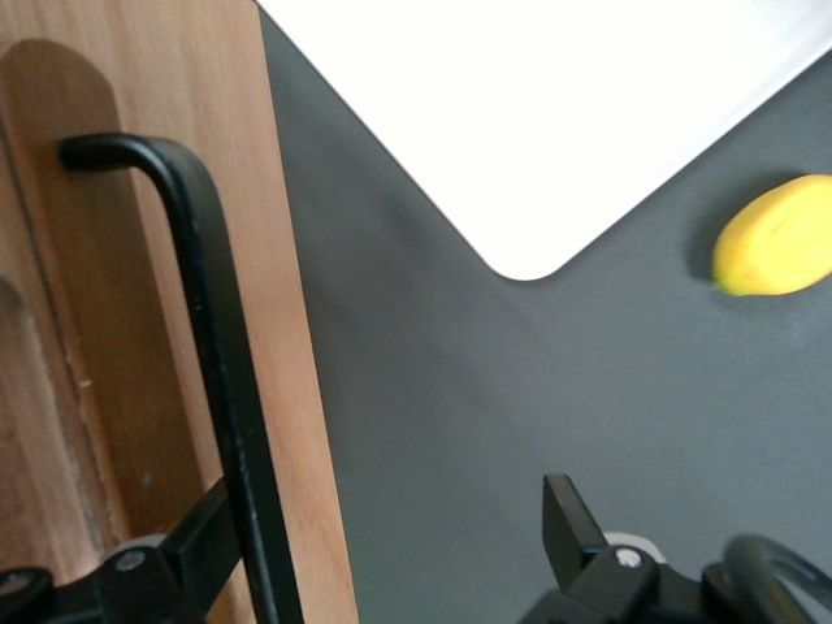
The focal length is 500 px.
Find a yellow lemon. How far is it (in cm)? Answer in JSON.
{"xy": [772, 250], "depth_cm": 29.0}
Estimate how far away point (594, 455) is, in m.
0.388
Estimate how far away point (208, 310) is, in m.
0.108
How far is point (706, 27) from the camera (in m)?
0.301
